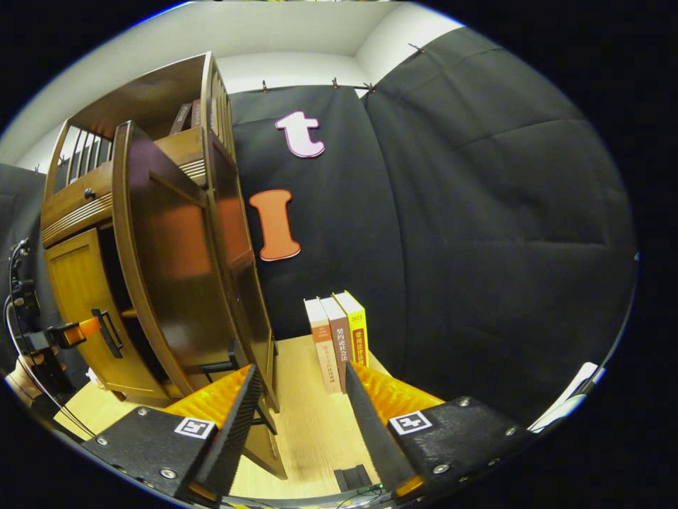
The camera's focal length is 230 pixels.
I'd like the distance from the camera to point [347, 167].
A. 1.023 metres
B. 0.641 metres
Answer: A
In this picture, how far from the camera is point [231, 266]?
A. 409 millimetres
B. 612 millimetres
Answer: A
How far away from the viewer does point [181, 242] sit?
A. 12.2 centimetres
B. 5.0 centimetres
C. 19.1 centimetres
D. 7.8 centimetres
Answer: C
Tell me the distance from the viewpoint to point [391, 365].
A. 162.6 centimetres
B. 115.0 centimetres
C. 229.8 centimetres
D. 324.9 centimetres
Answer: B
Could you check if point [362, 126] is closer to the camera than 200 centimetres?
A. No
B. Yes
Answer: B
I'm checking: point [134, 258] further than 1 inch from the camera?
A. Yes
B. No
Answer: A
